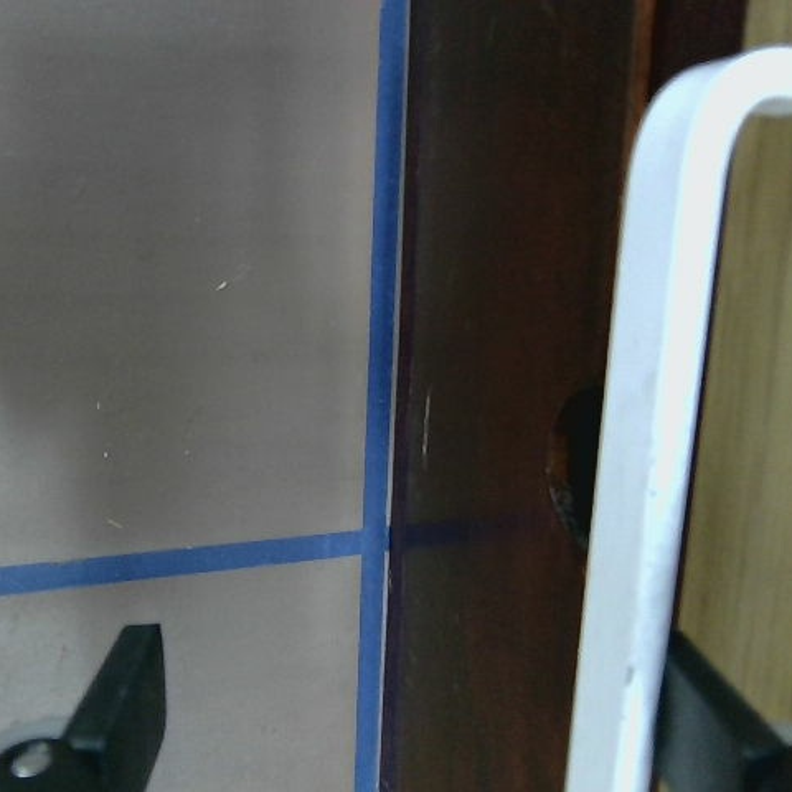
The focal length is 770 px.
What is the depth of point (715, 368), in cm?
14.2
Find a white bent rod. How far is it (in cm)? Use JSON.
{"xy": [678, 172], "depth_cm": 11.5}
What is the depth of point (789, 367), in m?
0.128
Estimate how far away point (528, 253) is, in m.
0.205
